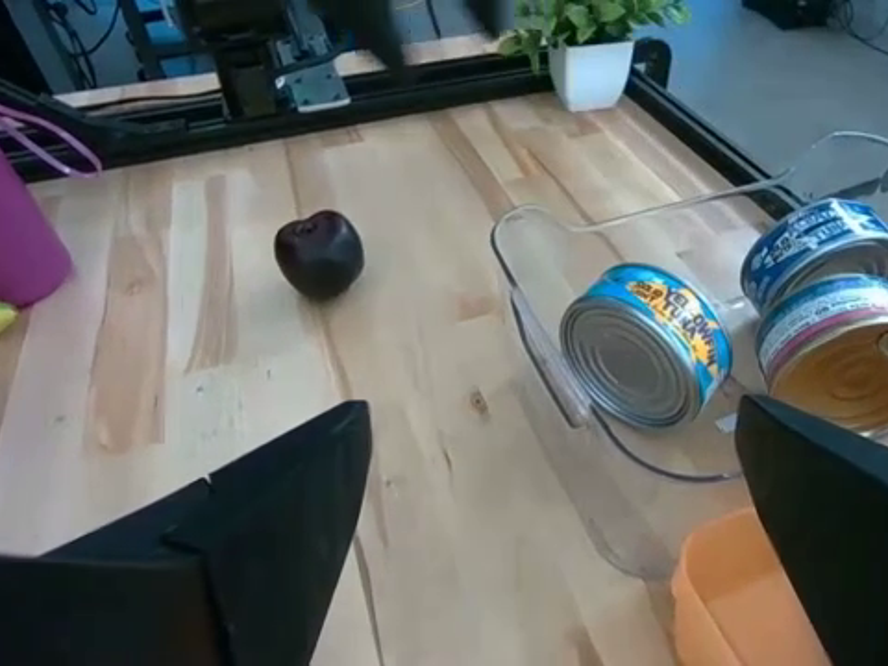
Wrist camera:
Measured across, the dark plum comes to 5.4 cm.
